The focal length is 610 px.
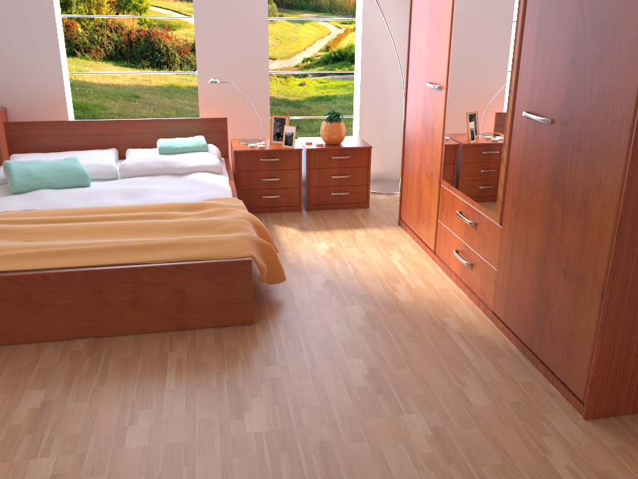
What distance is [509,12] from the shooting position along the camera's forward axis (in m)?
2.31

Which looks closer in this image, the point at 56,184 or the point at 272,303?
the point at 272,303

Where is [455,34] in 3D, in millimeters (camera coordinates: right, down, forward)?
(633, -952, 2803)

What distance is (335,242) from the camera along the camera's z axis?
3.52 meters

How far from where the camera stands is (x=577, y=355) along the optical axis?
2010 mm

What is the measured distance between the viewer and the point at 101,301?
243 cm

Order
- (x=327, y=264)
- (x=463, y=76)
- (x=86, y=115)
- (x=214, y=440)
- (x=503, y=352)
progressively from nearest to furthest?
(x=214, y=440)
(x=503, y=352)
(x=463, y=76)
(x=327, y=264)
(x=86, y=115)

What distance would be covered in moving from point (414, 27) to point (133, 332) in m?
2.18

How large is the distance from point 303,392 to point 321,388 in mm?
67

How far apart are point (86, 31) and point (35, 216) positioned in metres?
3.73

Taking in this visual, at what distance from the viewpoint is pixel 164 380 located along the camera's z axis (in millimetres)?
2196

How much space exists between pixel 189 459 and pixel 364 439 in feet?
1.74

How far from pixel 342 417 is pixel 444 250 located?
4.49 feet

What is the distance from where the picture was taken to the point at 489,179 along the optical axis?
256 centimetres

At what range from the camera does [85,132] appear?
408 cm

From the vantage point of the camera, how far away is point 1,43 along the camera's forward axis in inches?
159

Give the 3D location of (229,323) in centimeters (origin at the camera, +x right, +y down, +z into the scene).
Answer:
(-38, 35, 257)

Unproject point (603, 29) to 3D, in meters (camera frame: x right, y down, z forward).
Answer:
(0.84, -0.62, 1.78)

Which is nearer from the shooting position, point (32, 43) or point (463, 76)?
point (463, 76)

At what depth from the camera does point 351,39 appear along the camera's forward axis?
621 centimetres

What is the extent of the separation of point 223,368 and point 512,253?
47.5 inches

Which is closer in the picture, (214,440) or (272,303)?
(214,440)

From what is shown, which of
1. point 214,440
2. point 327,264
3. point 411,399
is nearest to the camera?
point 214,440
